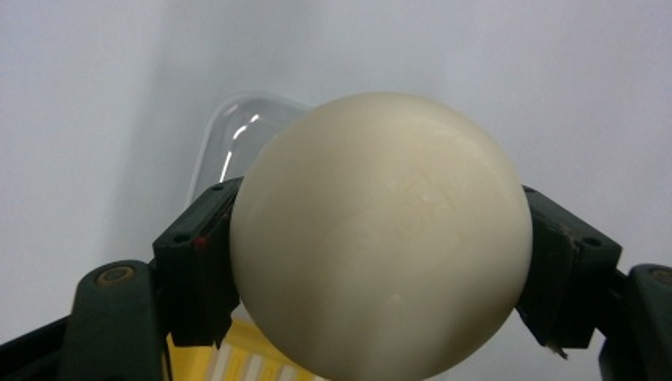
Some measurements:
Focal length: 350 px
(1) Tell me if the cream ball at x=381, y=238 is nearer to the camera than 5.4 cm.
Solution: No.
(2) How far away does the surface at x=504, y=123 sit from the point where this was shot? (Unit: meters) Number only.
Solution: 0.159
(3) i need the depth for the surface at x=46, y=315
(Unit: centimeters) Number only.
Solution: 19.1
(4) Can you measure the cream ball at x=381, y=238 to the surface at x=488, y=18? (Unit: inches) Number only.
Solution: 5.3
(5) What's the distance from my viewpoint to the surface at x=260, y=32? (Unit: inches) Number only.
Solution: 6.3
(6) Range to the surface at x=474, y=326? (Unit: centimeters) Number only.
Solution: 7.2
